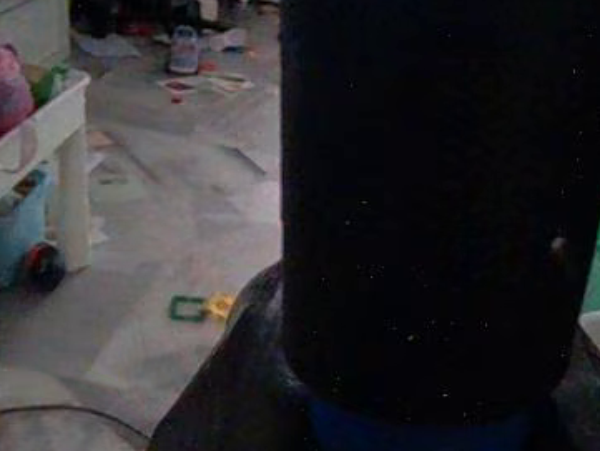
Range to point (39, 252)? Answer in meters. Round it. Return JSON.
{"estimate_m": 1.3}
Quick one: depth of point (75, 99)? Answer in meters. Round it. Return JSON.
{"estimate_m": 1.2}
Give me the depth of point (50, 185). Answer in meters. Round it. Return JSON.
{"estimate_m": 1.4}
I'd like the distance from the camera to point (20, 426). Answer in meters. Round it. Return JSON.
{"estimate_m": 1.0}
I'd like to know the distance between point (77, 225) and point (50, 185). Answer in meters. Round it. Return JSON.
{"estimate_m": 0.1}
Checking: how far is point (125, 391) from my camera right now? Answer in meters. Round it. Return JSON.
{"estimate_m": 1.1}
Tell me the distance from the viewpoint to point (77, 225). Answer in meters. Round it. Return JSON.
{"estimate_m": 1.3}
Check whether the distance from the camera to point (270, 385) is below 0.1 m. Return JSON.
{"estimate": true}
